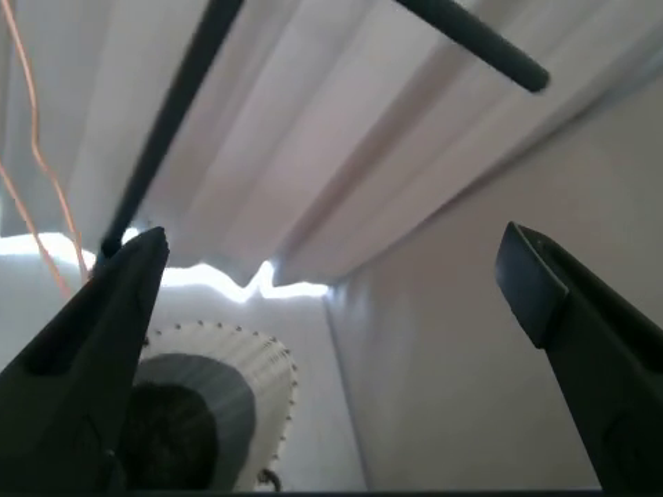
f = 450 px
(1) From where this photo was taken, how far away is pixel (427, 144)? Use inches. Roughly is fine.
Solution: About 44 inches
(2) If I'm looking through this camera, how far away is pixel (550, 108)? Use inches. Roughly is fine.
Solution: About 43 inches
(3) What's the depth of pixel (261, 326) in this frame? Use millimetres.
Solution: About 1400 millimetres
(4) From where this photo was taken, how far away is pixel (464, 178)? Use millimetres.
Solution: About 1242 millimetres
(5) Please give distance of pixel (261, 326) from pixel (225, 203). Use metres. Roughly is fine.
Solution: About 0.46 metres
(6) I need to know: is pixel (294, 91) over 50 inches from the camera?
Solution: No
